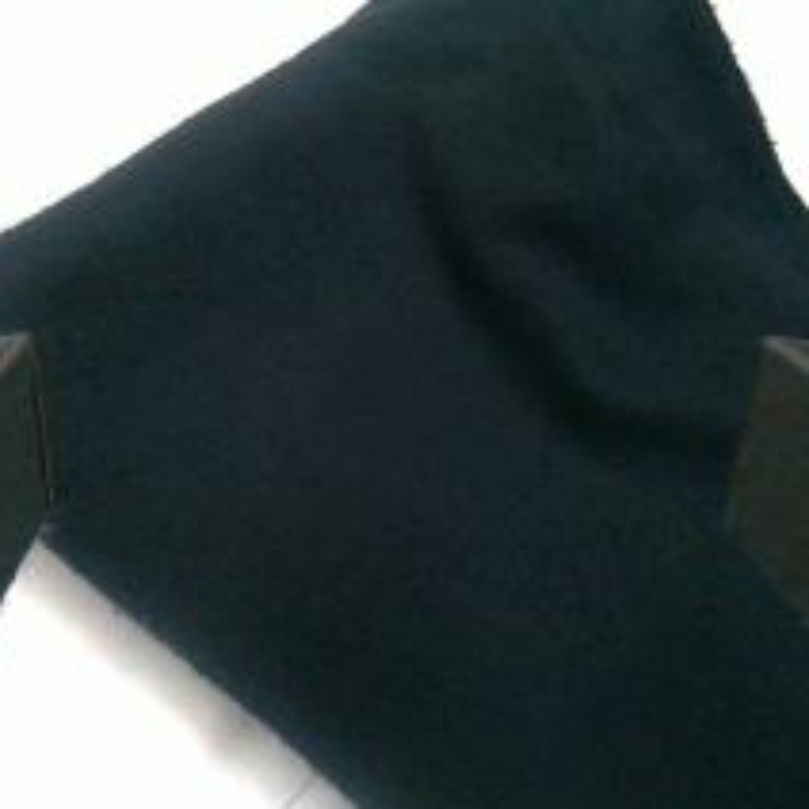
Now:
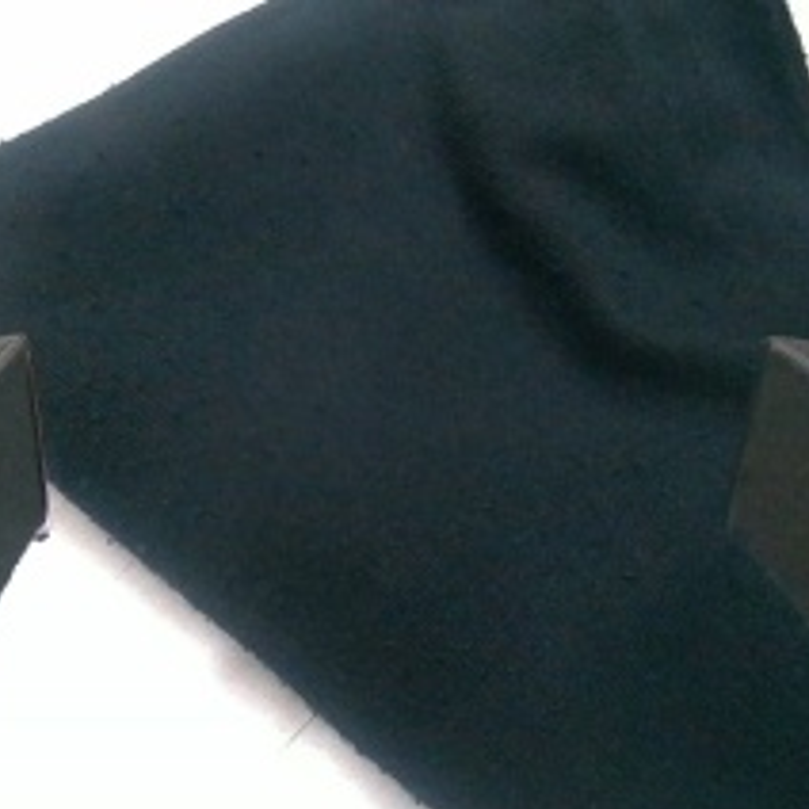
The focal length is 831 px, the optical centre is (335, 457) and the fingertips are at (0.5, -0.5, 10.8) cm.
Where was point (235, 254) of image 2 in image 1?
[228, 330]
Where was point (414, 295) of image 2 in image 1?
[399, 365]
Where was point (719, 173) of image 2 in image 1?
[685, 235]
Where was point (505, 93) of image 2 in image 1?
[481, 166]
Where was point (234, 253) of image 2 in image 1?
[227, 330]
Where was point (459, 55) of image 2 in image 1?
[436, 129]
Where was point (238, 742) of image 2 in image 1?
out of view
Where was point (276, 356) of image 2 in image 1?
[270, 429]
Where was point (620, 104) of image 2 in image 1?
[589, 173]
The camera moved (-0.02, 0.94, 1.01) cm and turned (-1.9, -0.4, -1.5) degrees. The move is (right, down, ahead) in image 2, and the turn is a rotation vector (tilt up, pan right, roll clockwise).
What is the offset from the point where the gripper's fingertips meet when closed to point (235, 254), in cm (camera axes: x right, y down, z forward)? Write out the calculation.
Same point in image 1: (228, 330)
Lens distortion: small
With the camera's turn undone = (228, 330) rotated by (1.9, 0.4, 1.5) degrees = (237, 299)
Disparity in y = 299 - 254 = 45 px
Pixels from centre = 299 - 457 = -158 px
Depth = (focal length * move down - pixels from centre * move ahead) / disparity = (831 * 0.94 - (-158) * 1.01) / 45 = (781.14 - (-159.58)) / 45 = 940.72 / 45 = 20.9 cm
Right of the camera = (x - centre x) * depth / focal length = (235 - 335) * 20.9 / 831 = -2.5 cm
Down from the camera = (y - centre y) * depth / focal length = (254 - 457) * 20.9 / 831 = -5.1 cm
Offset = (right, down, depth) - fingertips = (-2.5, -5.1, 20.9) - (0.5, -0.5, 10.8) = (-3.0, -4.6, 10.1) cm
If I closed now, would that point be between the fingertips? no
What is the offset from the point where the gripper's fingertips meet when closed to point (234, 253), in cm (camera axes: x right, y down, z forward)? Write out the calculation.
Same point in image 1: (227, 330)
Lens distortion: small
With the camera's turn undone = (227, 330) rotated by (1.9, 0.4, 1.5) degrees = (236, 299)
Disparity in y = 299 - 253 = 46 px
Pixels from centre = 299 - 457 = -158 px
Depth = (focal length * move down - pixels from centre * move ahead) / disparity = (831 * 0.94 - (-158) * 1.01) / 46 = (781.14 - (-159.58)) / 46 = 940.72 / 46 = 20.5 cm
Right of the camera = (x - centre x) * depth / focal length = (234 - 335) * 20.5 / 831 = -2.5 cm
Down from the camera = (y - centre y) * depth / focal length = (253 - 457) * 20.5 / 831 = -5.0 cm
Offset = (right, down, depth) - fingertips = (-2.5, -5.0, 20.5) - (0.5, -0.5, 10.8) = (-3.0, -4.5, 9.7) cm
If I closed now, would that point be between the fingertips? no
